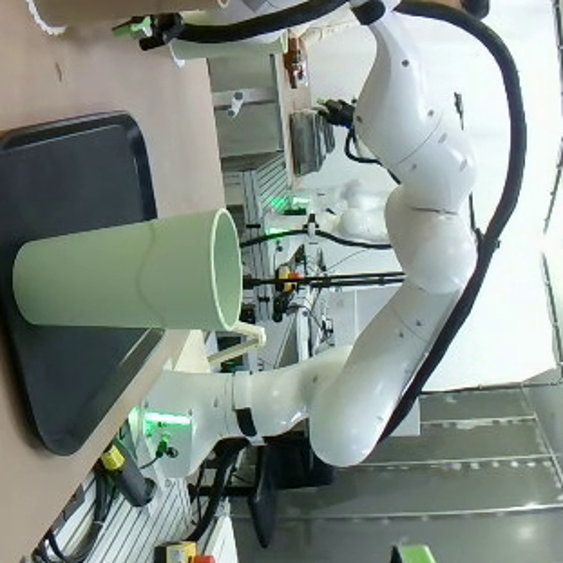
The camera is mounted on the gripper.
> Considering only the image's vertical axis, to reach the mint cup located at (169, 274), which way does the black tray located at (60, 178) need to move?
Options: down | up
down
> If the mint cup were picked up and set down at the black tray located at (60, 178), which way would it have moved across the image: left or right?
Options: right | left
left
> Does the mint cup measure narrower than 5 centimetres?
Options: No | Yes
No
